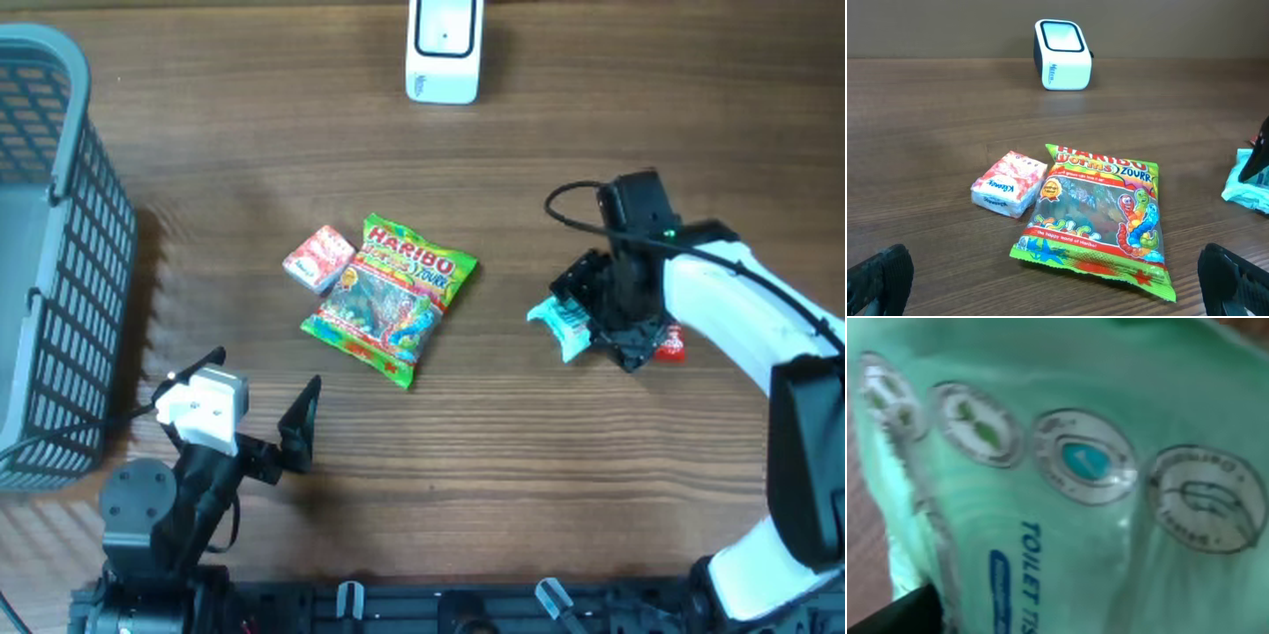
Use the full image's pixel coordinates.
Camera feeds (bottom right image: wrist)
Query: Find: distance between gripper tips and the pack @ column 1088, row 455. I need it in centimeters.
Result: 4.4 centimeters
